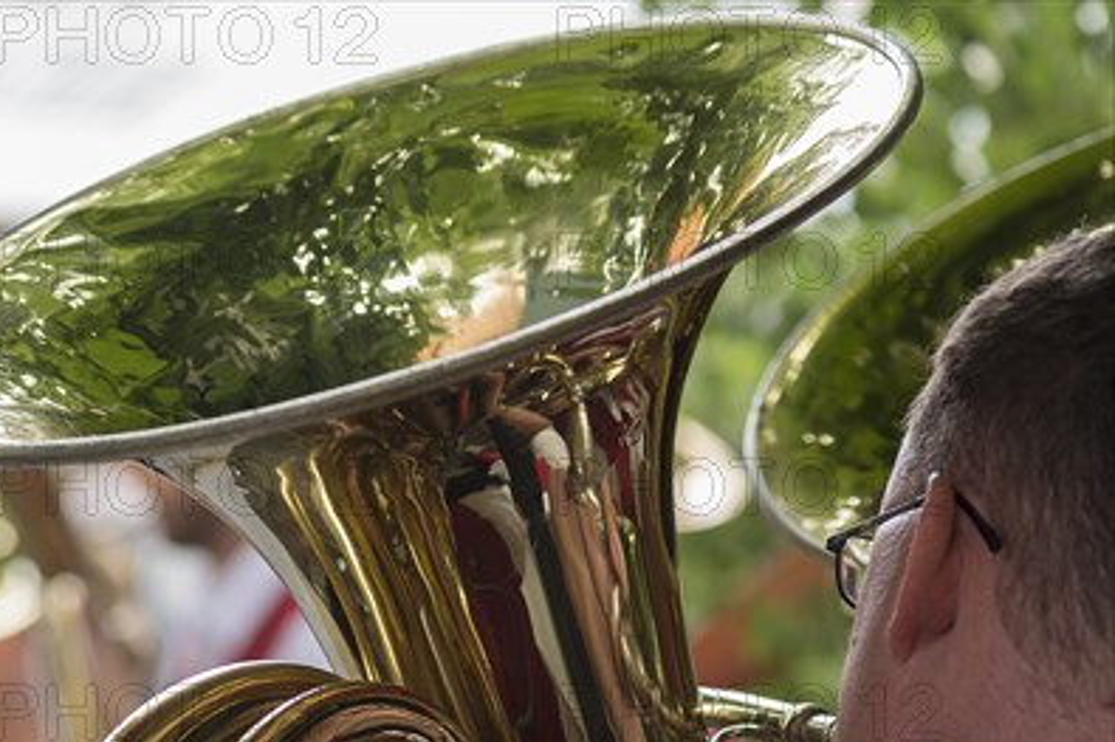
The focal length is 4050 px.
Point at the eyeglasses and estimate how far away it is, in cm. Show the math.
Location: (865, 537)
Opposite edges: (834, 560), (983, 514)
Size in the image = sqrt((983 - 834)^2 + (560 - 514)^2) = 156 px
Actual size: about 6.6 cm
Depth = focal length * actual size / size in the image = 4050 * 6.6 / 156 = 171.3 cm
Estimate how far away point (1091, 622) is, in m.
1.49
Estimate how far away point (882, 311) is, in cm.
188.2
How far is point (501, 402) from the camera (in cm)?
157.5
